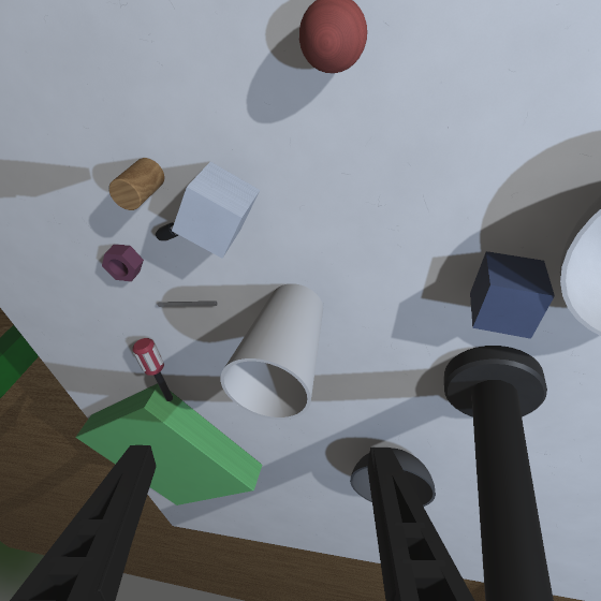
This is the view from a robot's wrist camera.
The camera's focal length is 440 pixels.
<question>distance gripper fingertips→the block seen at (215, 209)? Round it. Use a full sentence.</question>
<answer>Right now, the block seen at (215, 209) is 24 cm from the gripper tips.</answer>
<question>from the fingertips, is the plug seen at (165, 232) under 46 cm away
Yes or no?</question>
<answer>yes</answer>
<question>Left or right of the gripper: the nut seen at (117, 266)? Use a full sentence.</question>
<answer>Relative to my fingers, the nut seen at (117, 266) is on my left.</answer>
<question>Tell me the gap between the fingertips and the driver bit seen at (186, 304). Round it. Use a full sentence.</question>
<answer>The straight-line distance between the gripper tips and the driver bit seen at (186, 304) is 36 cm.</answer>
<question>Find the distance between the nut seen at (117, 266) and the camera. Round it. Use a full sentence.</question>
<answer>Seen from the camera, the nut seen at (117, 266) lies at a depth of 45 cm.</answer>
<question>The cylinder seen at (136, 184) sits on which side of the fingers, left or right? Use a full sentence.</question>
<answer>Measured against the claw, the cylinder seen at (136, 184) lies left.</answer>
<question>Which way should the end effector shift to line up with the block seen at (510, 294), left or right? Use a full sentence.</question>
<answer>To bring the tool in line with the block seen at (510, 294), nudge it right.</answer>
